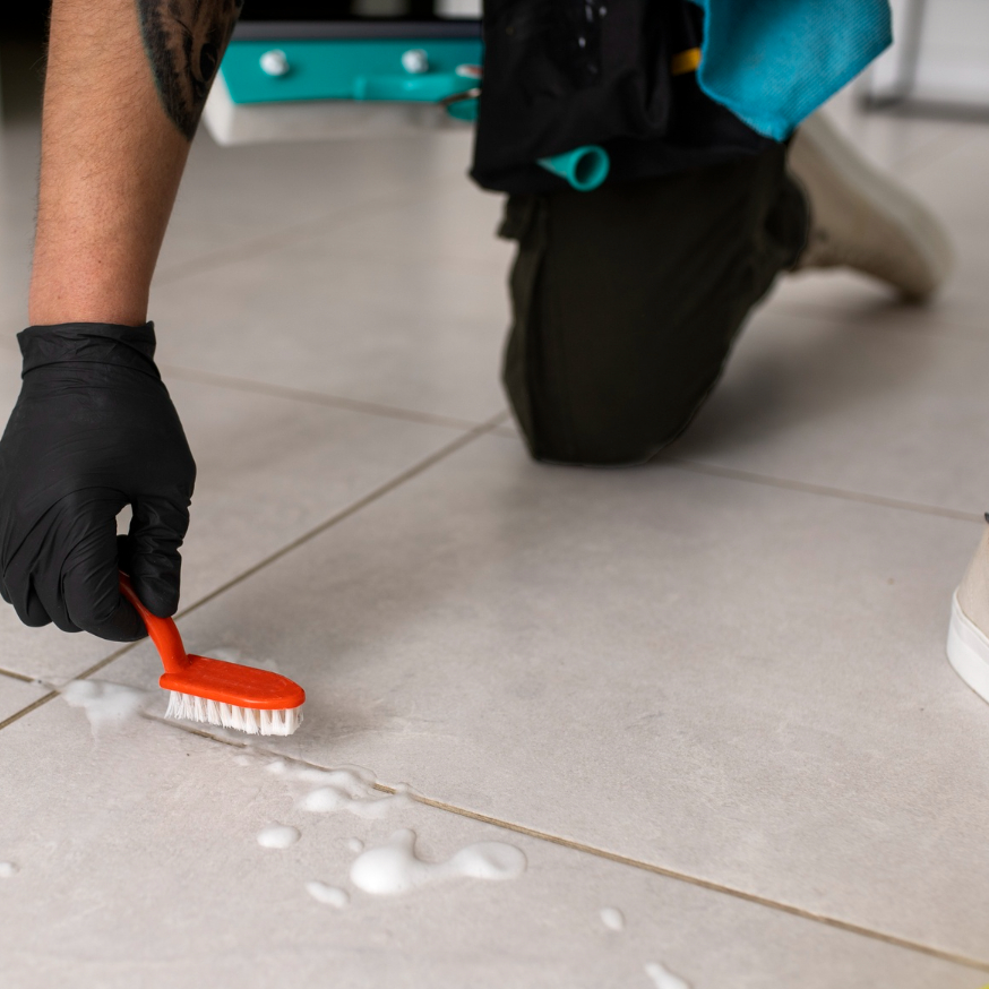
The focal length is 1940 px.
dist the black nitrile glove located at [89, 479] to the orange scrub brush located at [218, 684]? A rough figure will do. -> approx 12 centimetres
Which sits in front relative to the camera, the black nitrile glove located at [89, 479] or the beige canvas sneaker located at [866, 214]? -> The black nitrile glove is the nearer one.
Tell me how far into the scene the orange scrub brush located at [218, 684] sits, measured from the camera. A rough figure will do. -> It's 96 centimetres away.
